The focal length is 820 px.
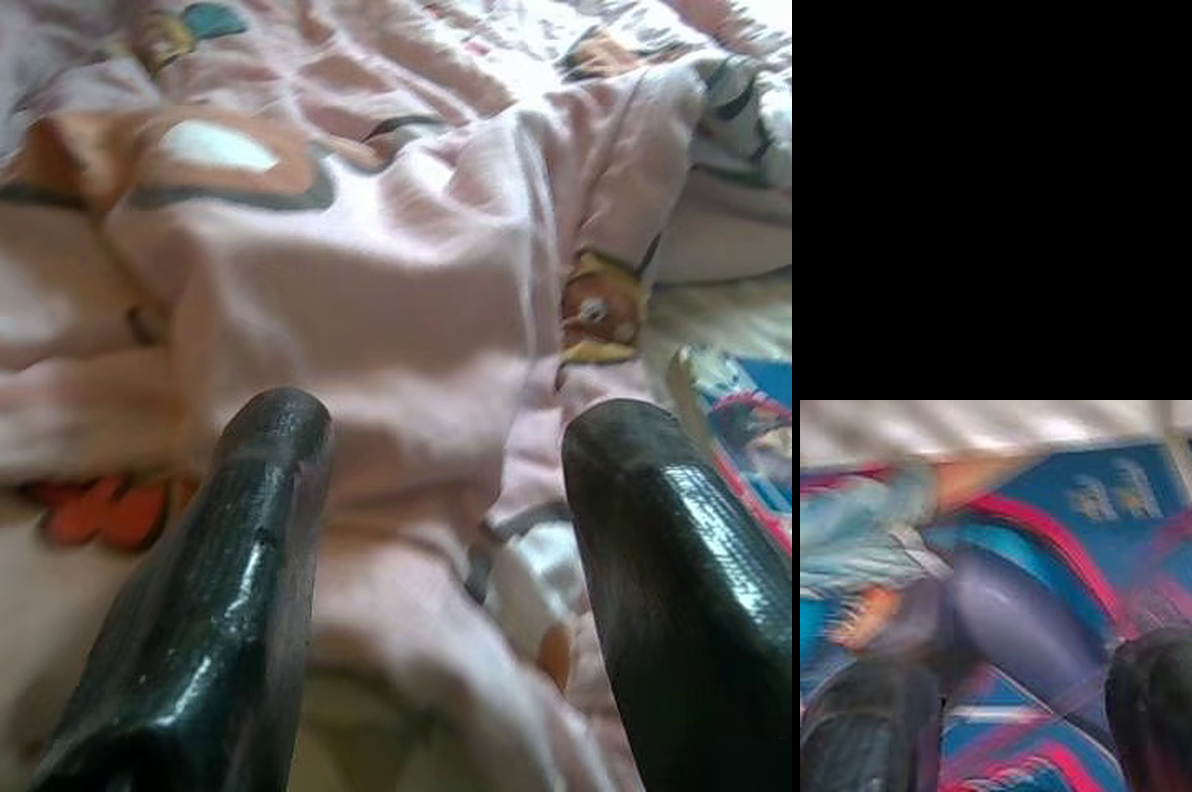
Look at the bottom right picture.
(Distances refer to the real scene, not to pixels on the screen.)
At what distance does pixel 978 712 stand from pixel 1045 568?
0.041 meters

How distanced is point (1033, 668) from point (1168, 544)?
0.045 metres

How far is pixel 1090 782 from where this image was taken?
0.163m

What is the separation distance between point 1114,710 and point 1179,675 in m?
0.028

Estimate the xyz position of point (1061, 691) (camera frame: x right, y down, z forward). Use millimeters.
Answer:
(14, 21, 178)

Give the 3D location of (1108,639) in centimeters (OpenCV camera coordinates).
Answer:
(2.5, 1.0, 18.4)

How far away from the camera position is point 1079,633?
7.34 inches

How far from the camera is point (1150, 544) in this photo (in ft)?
0.645

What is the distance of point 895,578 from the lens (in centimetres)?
20.9

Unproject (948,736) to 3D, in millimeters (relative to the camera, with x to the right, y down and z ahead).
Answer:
(-11, 31, 177)

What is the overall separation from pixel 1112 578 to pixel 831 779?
5.34 inches

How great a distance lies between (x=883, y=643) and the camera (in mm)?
197

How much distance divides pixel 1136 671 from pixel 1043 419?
0.580ft

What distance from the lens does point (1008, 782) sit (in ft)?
0.546

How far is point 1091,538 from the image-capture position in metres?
0.202

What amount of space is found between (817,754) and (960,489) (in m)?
0.158

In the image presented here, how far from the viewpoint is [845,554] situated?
0.218 meters

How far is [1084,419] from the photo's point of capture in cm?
25.5
